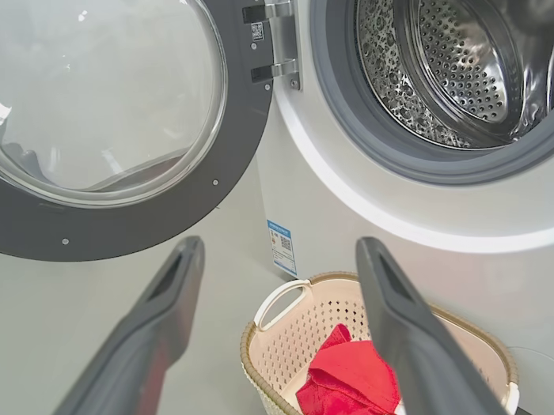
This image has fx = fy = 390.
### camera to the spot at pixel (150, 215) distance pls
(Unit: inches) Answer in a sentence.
Relative to the camera, the spot at pixel (150, 215) sits at a depth of 19.8 in.

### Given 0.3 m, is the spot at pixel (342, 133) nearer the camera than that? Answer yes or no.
no

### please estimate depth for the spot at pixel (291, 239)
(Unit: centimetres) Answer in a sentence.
Looking through the camera, the spot at pixel (291, 239) is about 70.6 cm away.

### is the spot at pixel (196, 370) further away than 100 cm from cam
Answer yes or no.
no

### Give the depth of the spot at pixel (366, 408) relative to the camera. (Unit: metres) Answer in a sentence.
The camera sees the spot at pixel (366, 408) at a depth of 0.446 m.

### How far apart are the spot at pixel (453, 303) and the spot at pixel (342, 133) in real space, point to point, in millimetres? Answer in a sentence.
Going straight from the spot at pixel (453, 303) to the spot at pixel (342, 133) covers 272 mm.

